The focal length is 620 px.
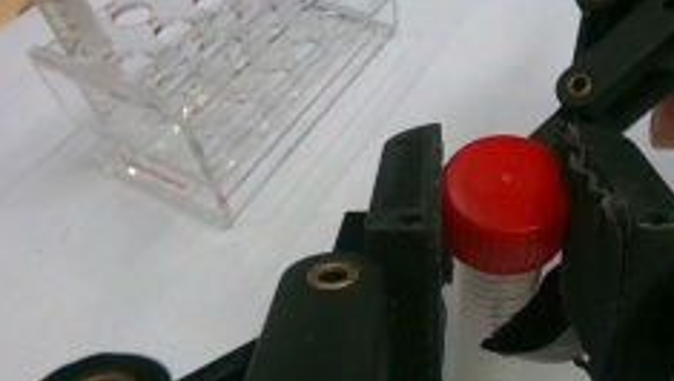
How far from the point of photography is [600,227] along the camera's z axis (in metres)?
0.072

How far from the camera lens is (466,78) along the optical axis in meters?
0.331

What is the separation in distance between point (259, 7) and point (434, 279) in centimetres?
22.6

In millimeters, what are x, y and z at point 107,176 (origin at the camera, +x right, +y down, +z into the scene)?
(-107, -7, 320)

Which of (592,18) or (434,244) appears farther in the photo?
(592,18)

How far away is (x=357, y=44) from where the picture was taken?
0.355m

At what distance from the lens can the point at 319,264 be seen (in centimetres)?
7.2

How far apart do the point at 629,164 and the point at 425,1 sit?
1.049 feet

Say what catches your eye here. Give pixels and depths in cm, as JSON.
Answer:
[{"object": "rack", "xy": [236, 41], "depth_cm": 26.5}, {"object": "red cap", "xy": [503, 201], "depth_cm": 8.1}]

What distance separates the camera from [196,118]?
0.246 m

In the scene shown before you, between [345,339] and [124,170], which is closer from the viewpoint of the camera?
[345,339]

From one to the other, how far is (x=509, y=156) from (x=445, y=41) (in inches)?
11.06

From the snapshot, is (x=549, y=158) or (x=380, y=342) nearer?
(x=380, y=342)

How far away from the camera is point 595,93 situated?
11.7cm

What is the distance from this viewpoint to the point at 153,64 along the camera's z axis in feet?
0.834

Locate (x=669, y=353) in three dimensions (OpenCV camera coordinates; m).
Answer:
(0.039, 0.020, 0.070)

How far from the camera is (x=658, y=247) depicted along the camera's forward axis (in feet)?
0.212

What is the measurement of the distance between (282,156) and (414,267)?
24.4cm
